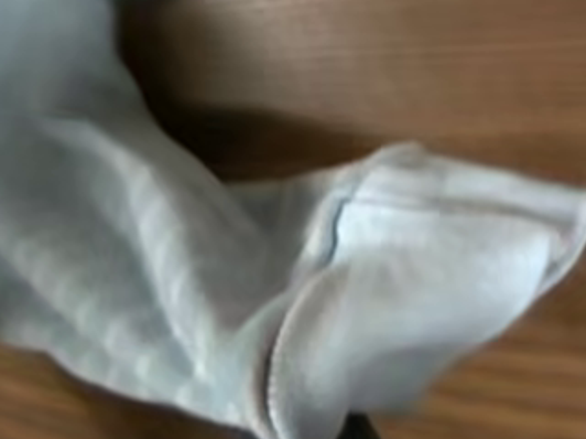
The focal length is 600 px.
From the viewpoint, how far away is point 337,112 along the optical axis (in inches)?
6.10

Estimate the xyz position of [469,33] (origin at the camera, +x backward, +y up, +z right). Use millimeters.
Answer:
(-134, 43, 41)

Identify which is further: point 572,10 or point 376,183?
point 376,183

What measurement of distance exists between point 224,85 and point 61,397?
153 millimetres

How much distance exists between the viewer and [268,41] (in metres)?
0.16

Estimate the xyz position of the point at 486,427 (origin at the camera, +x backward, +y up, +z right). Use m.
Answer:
(-0.160, -0.056, 0.053)

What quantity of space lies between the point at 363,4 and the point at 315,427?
10.3 cm

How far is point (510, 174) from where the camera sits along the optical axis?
0.454 feet

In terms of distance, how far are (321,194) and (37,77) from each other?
9.7 centimetres

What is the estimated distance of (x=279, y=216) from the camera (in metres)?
0.16

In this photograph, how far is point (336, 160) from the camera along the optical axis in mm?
159

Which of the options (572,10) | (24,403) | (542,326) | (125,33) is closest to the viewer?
(572,10)

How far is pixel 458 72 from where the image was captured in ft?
0.45

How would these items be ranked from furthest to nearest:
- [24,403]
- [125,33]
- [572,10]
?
[24,403]
[125,33]
[572,10]

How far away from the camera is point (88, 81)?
0.18 meters

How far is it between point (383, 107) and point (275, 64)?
32 mm

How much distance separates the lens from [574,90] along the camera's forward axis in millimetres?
127

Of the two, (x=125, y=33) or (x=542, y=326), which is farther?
(x=125, y=33)

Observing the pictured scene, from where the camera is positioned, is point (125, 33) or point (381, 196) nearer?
point (381, 196)

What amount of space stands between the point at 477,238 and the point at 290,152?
5.7cm

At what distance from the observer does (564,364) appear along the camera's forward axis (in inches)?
5.74

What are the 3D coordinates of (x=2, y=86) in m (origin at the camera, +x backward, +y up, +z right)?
(-0.188, 0.042, -0.091)
